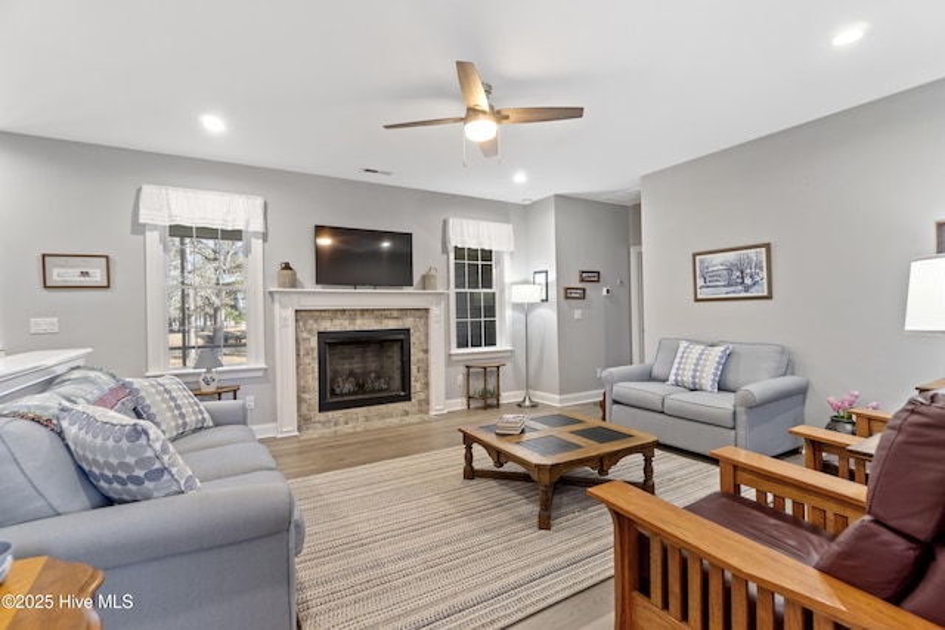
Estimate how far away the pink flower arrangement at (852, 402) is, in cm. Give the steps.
Opposite edges: (832, 416), (878, 404)
Actual span ≈ 33.9 cm
Span in pixels = √((878 - 832)² + (416 - 404)²) = 48 px
Focal length ≈ 440 px
Depth = focal length × actual span / span in pixels = 440 × 33.9 / 48 = 310.8 cm
